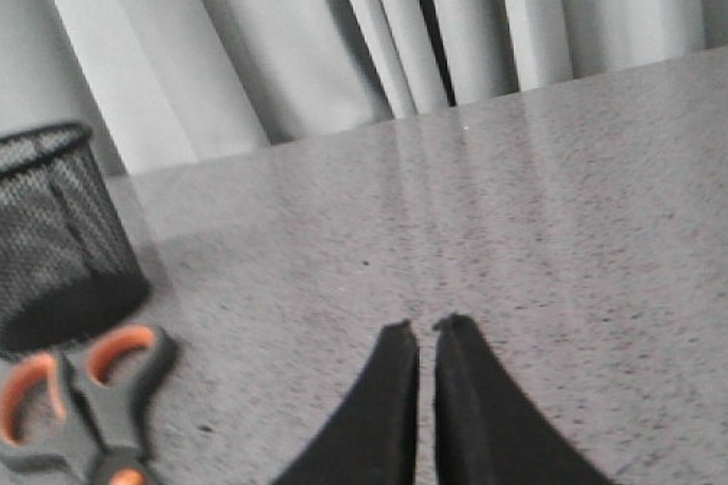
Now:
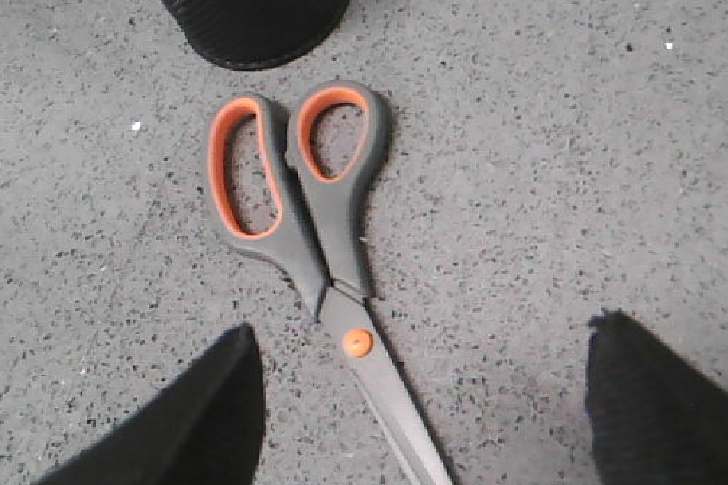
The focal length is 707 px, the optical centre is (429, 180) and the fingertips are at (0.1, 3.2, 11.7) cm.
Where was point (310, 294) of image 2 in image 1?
[83, 464]
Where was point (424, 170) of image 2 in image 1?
[203, 367]
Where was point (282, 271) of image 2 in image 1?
[57, 460]
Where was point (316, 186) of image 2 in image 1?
[98, 391]
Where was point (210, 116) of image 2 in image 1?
[5, 376]
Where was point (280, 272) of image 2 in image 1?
[55, 473]
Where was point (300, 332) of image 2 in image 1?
out of view
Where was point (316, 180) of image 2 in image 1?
[98, 387]
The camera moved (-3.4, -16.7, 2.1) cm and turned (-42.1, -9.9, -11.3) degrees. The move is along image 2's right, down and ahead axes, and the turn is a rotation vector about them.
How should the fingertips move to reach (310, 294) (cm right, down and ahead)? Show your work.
In image 1: (83, 464)
Lens distortion: small
Corrected for the turn = (83, 464) rotated by (42.1, 9.9, 11.3) degrees = (229, -139)
Shift in y = -139 - 294 = -433 px
Pixels from centre = -139 - 180 = -319 px
Depth = (focal length * move down - pixels from centre * move ahead) / shift = (707 * (-16.7) - (-319) * 2.1) / (-433) = (-11806.9 - (-669.9)) / (-433) = -11137 / (-433) = 25.7 cm
Right of the camera = (x - centre x) * depth / focal length = (310 - 429) * 25.7 / 707 = -4.3 cm
Down from the camera = (y - centre y) * depth / focal length = (294 - 180) * 25.7 / 707 = 4.1 cm
From the fingertips = (right, down, depth) - fingertips = (-4.3, 4.1, 25.7) - (0.1, 3.2, 11.7) = (-4.4, 0.9, 14.0) cm
Between the fingers? no
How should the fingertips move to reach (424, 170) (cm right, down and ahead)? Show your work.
In image 1: (203, 367)
Lens distortion: small
Corrected for the turn = (203, 367) rotated by (42.1, 9.9, 11.3) degrees = (342, -221)
Shift in y = -221 - 170 = -391 px
Pixels from centre = -221 - 180 = -401 px
Depth = (focal length * move down - pixels from centre * move ahead) / shift = (707 * (-16.7) - (-401) * 2.1) / (-391) = (-11806.9 - (-842.1)) / (-391) = -10964.8 / (-391) = 28.0 cm
Right of the camera = (x - centre x) * depth / focal length = (424 - 429) * 28.0 / 707 = -0.2 cm
Down from the camera = (y - centre y) * depth / focal length = (170 - 180) * 28.0 / 707 = -0.4 cm
From the fingertips = (right, down, depth) - fingertips = (-0.2, -0.4, 28.0) - (0.1, 3.2, 11.7) = (-0.3, -3.6, 16.3) cm
Between the fingers? no
